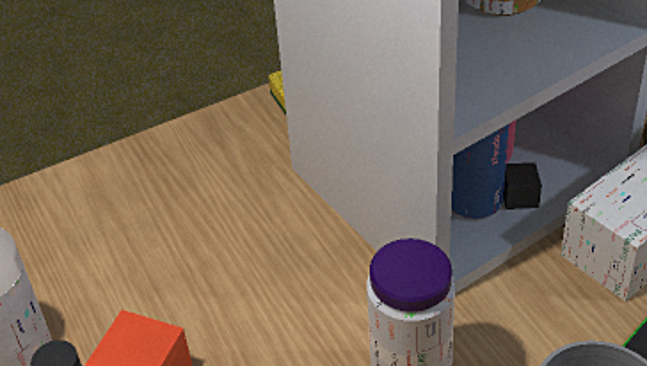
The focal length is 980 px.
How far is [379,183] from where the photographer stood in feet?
2.77

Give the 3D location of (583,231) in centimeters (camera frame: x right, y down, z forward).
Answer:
(22.3, 4.1, 85.3)

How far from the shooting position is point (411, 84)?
28.42 inches

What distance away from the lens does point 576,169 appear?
95.2 cm

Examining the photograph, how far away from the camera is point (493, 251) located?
885 mm

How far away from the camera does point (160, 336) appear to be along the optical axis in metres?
0.79

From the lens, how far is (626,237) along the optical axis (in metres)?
0.82

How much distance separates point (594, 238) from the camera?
846 mm

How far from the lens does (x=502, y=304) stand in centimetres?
86.3

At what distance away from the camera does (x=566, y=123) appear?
97.6 centimetres
